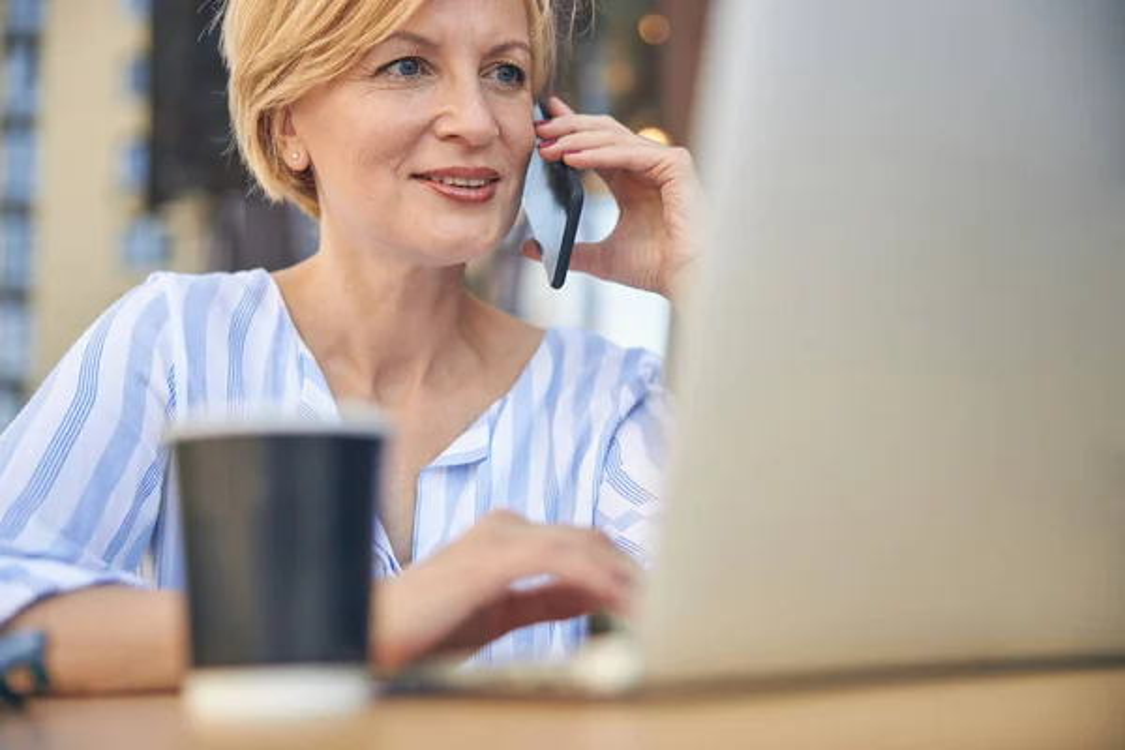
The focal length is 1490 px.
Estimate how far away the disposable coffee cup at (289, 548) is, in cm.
55.6
